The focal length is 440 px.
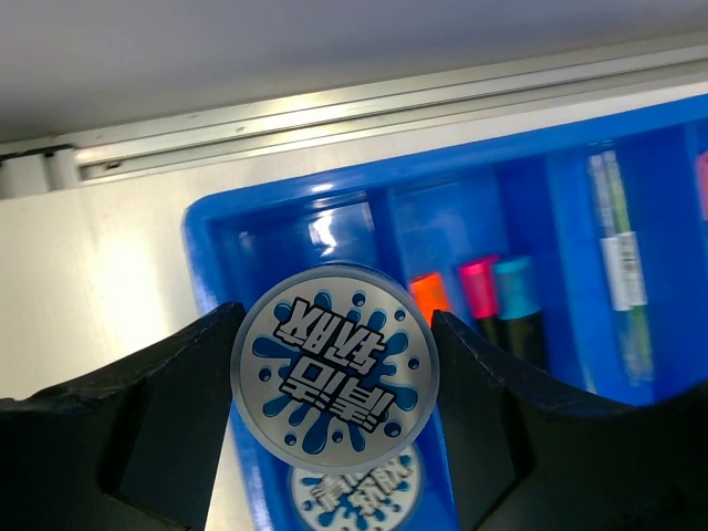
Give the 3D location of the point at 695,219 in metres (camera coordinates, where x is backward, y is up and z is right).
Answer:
(-0.233, 0.027, 0.185)

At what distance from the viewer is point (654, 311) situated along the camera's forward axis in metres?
0.272

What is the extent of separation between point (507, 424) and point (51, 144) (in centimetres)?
29.8

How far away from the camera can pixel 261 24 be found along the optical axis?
0.197m

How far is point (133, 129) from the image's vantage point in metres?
0.266

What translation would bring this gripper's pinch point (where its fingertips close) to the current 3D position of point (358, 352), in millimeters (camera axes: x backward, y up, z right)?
(21, -8, 8)

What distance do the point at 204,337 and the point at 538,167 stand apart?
187mm

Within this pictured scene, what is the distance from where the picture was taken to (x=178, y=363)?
0.096 m

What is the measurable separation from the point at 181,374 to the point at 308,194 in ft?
0.328

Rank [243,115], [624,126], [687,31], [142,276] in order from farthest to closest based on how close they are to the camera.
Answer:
[687,31] > [243,115] > [142,276] > [624,126]

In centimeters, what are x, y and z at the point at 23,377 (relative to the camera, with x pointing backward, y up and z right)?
(-24.7, -6.2, -19.0)

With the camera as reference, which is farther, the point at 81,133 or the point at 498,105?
the point at 498,105

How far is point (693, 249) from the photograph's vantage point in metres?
0.239

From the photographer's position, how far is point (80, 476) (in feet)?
0.206

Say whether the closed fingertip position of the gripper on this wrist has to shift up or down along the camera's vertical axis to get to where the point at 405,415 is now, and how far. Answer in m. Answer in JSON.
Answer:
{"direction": "down", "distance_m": 0.027}

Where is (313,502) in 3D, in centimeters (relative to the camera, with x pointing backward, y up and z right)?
(-19.5, -10.5, -1.8)

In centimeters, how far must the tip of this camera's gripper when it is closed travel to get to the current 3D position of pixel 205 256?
6.3

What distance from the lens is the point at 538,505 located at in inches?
2.63

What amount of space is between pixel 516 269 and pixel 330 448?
15.8 centimetres

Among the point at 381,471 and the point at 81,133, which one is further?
the point at 81,133

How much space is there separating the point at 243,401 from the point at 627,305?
0.839 feet

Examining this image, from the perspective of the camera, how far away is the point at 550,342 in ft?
0.809

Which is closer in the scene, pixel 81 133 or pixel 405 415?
pixel 405 415

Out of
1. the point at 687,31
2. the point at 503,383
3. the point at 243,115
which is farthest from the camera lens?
the point at 687,31

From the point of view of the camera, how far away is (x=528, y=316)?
24.3cm

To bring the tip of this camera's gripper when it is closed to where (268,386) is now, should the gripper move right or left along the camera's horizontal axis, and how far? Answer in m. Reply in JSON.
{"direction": "left", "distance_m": 0.019}

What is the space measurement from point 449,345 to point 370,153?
0.177 metres
